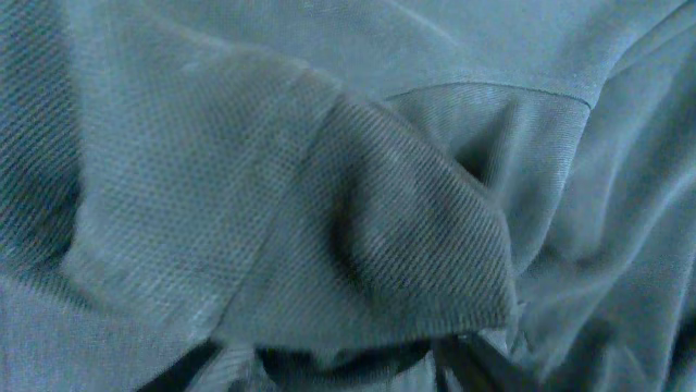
> Tell me the horizontal and vertical moves to align the end effector with the knit cloth at (360, 218).
a. 0.00m right; 0.03m up b. 0.00m right; 0.03m down
a
> I'd like the distance from the camera to the knit cloth at (360, 218).
a. 0.08m b. 0.18m
a
